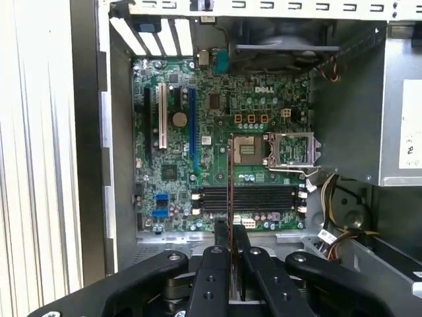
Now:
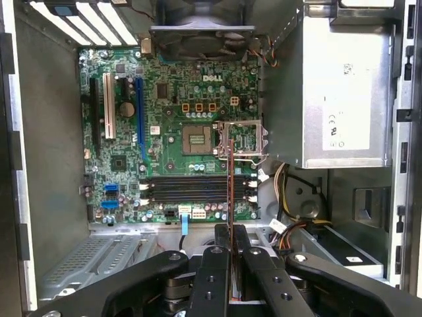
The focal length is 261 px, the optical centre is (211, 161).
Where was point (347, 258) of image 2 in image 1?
[415, 273]
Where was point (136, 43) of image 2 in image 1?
[192, 54]
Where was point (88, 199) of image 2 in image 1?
[138, 207]
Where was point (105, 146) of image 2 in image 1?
[157, 155]
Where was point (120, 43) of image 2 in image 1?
[176, 53]
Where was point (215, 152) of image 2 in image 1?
[265, 163]
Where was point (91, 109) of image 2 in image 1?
[145, 118]
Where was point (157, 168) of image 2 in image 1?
[208, 178]
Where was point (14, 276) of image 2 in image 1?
hidden
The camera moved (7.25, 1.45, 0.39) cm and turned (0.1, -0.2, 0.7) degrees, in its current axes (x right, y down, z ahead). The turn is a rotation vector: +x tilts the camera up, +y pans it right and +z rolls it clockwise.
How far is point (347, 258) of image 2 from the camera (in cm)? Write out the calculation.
Same point in image 1: (415, 273)
Lens distortion: small
With the camera's turn undone = (415, 273) rotated by (-0.1, 0.2, -0.7) degrees = (418, 271)
Shift in x = 418 - 347 = 71 px
Pixels from centre = 418 - 211 = 207 px
Depth = (focal length * move right - pixels from centre * move ahead) / shift = (261 * 7.25 - 207 * 0.39) / 71 = (1892.25 - 80.73) / 71 = 1811.52 / 71 = 25.5 cm
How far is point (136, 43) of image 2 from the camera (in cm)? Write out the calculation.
Same point in image 1: (192, 54)
Lens distortion: small
With the camera's turn undone = (192, 54) rotated by (-0.1, 0.2, -0.7) degrees = (192, 55)
Shift in x = 192 - 136 = 56 px
Pixels from centre = 192 - 211 = -19 px
Depth = (focal length * move right - pixels from centre * move ahead) / shift = (261 * 7.25 - (-19) * 0.39) / 56 = (1892.25 - (-7.41)) / 56 = 1899.66 / 56 = 33.9 cm
